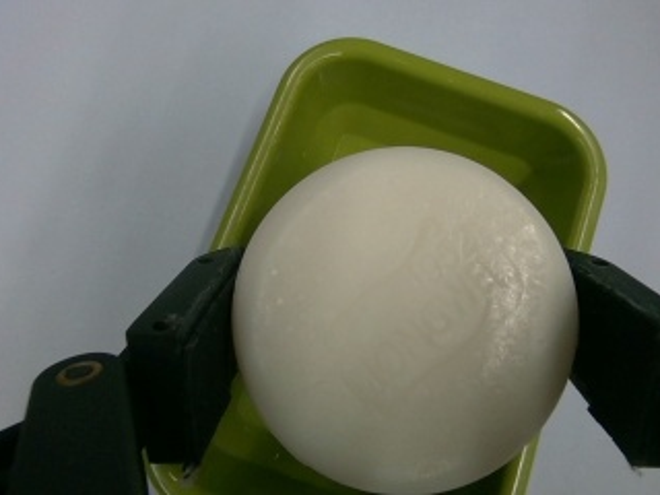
- pixel (11, 151) z distance from camera: 16 cm.
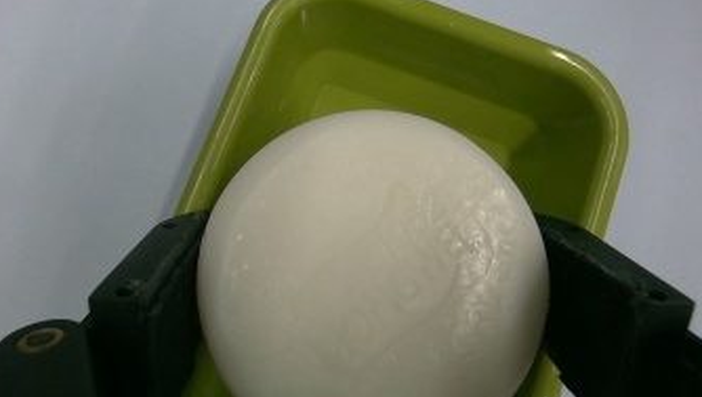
- pixel (413, 372) z distance from camera: 7 cm.
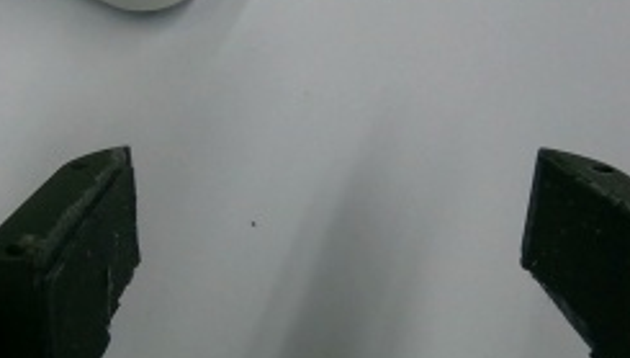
- pixel (225, 266) z distance from camera: 17 cm.
